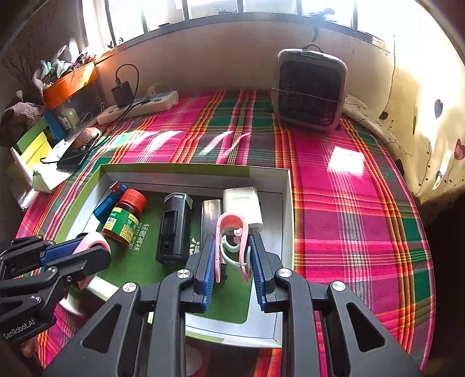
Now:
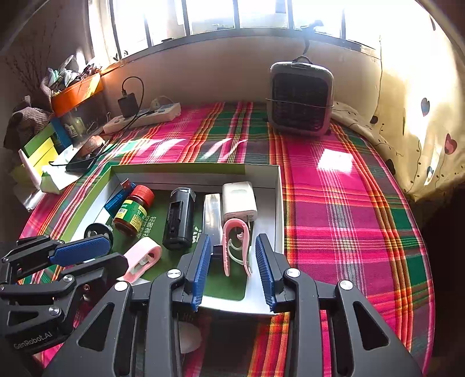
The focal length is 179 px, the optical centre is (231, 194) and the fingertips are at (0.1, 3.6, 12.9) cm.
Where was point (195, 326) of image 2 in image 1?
[196, 349]
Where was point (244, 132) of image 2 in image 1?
[247, 124]
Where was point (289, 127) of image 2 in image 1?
[296, 121]
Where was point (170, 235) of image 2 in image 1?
[164, 250]
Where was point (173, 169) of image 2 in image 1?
[168, 169]
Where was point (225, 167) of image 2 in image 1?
[227, 169]
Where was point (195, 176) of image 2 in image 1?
[192, 178]
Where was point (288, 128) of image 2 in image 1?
[295, 122]
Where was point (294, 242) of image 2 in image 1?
[302, 257]
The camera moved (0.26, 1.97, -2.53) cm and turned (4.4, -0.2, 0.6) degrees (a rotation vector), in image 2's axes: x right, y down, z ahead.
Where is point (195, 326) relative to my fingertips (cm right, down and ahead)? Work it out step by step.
Match in image 1: (196, 349)
Lens distortion: too large to triangulate
Depth by eye ≈ 10.7 cm
Right of the camera ≈ -2.7 cm
Down from the camera ≈ 10.1 cm
From the fingertips = (right, down, depth) - fingertips = (-2.7, 10.1, 10.7) - (0.1, 3.6, 12.9) = (-2.8, 6.5, -2.2) cm
Between the fingers? no
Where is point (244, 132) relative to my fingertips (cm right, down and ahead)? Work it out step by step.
Match in image 1: (247, 124)
Lens distortion: small
With the camera's turn undone = (247, 124) rotated by (-4.4, 0.2, -0.6) degrees = (247, 139)
Disparity in y = 139 - 132 = 7 px, too small to triangulate
Depth by eye ≈ 32.2 cm
Right of the camera ≈ 2.4 cm
Down from the camera ≈ -11.7 cm
From the fingertips = (right, down, depth) - fingertips = (2.4, -11.7, 32.2) - (0.1, 3.6, 12.9) = (2.3, -15.3, 19.3) cm
Between the fingers? no
